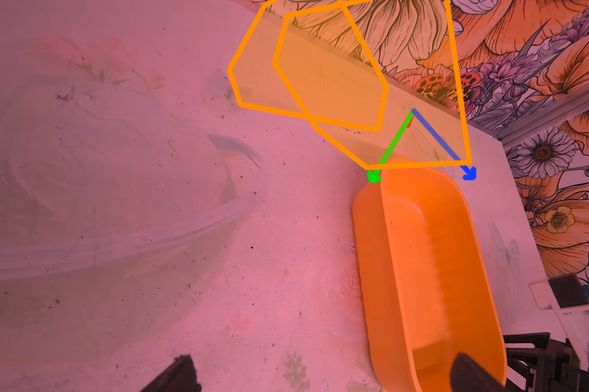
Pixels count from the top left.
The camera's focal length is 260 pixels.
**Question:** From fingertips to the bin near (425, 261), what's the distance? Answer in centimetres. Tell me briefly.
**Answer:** Something like 30.7 cm.

